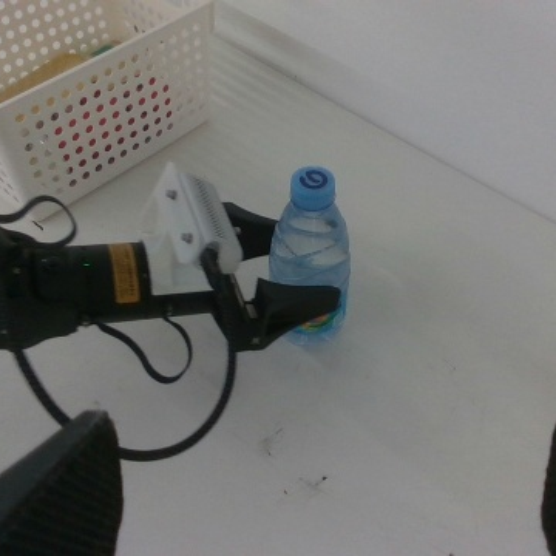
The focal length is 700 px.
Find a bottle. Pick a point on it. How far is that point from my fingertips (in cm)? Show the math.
Where the fingertips would meet: pixel (329, 469), depth: about 11.9 cm
Bottle: pixel (308, 252), depth: about 49.5 cm
Forward = object depth - fingertip depth = 49.5 - 11.9 = 37.6 cm
Right of the fingertips: about 0.8 cm
Down from the fingertips: about -5.3 cm
Distance = sqrt(forward^2 + right^2 + down^2) = sqrt(37.6^2 + 0.8^2 + (-5.3)^2) = 38.0 cm
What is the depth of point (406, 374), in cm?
57.7
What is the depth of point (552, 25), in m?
0.582
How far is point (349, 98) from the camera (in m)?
0.793
